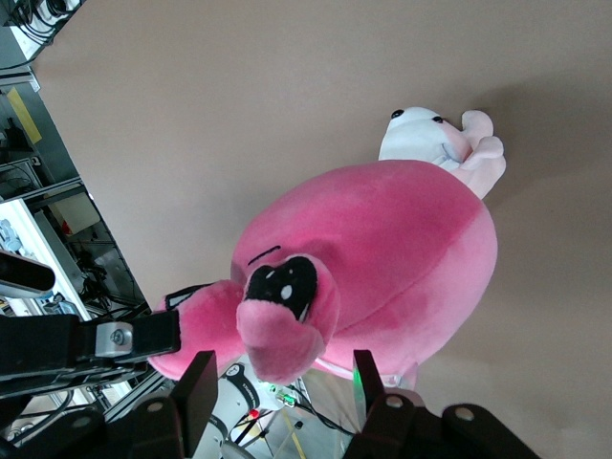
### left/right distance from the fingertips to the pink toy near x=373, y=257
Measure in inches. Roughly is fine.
Right: 2 inches.

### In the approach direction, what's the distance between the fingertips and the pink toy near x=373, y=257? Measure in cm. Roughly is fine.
3 centimeters.

